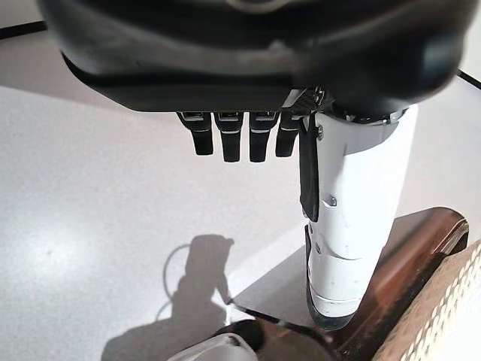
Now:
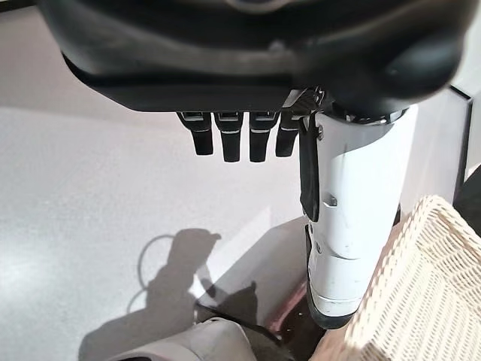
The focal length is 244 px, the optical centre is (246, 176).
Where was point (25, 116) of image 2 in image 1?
[96, 111]
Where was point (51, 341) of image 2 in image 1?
[94, 316]
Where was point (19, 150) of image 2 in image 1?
[88, 140]
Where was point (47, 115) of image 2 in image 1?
[115, 111]
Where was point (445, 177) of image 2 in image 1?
out of view
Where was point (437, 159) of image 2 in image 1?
out of view
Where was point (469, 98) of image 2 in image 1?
out of view
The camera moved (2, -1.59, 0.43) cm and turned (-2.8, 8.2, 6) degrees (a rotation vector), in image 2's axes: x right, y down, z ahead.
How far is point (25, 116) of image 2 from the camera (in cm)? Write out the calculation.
Match in image 1: (96, 111)
Lens distortion: small
Without the rotation = (96, 111) rotated by (2.8, -8.2, -6) degrees = (32, 110)
Shift in x = 32 - 25 = 7 px, too small to triangulate
Depth ≈ 64.5 cm
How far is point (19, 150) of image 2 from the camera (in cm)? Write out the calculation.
Match in image 1: (88, 140)
Lens distortion: small
Without the rotation = (88, 140) rotated by (2.8, -8.2, -6) degrees = (27, 144)
Shift in x = 27 - 19 = 8 px, too small to triangulate
Depth ≈ 59.6 cm
